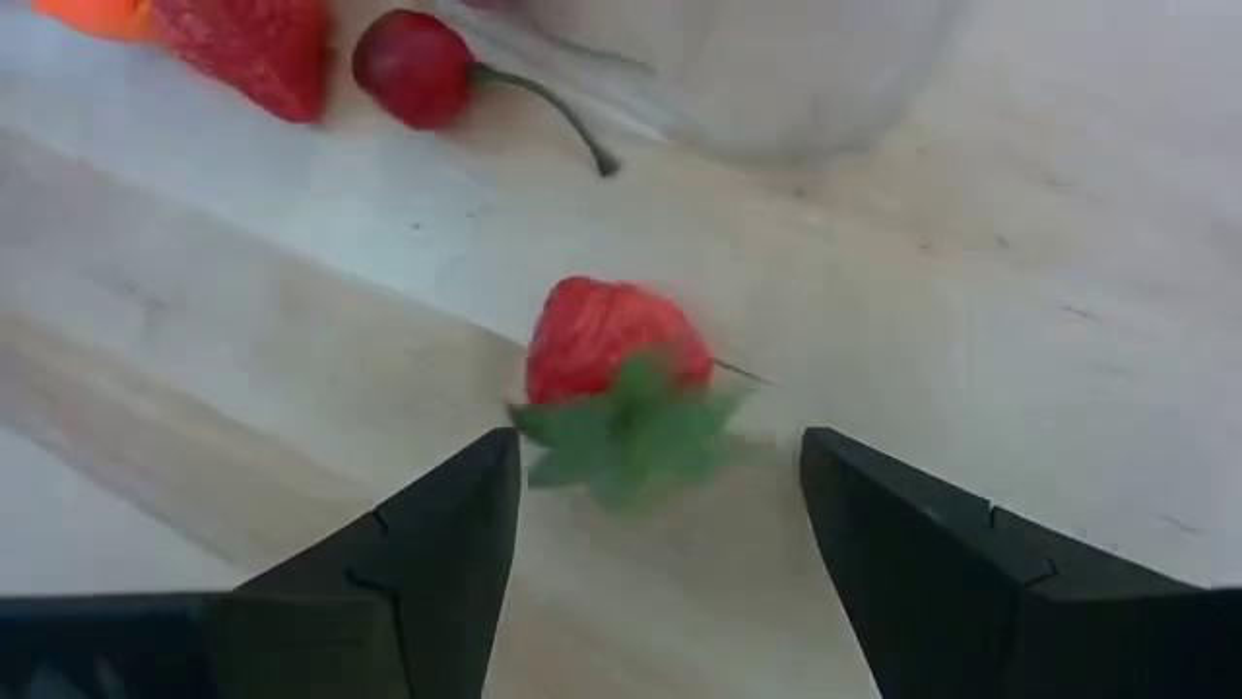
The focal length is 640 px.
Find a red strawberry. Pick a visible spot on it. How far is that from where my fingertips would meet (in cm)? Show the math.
Where the fingertips would meet: at (681, 454), depth ≈ 10.9 cm
Red strawberry: at (253, 41), depth ≈ 12.8 cm
Ahead = object depth − fingertip depth = 12.8 − 10.9 = 1.9 cm
Right of the fingertips ≈ -8.6 cm
Down from the fingertips ≈ -8.1 cm
Straight-line distance = √(ahead² + right² + down²) = √(1.9² + (-8.6)² + (-8.1)²) = 12.0 cm
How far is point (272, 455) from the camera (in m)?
0.146
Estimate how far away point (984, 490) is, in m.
0.102
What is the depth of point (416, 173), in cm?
13.3
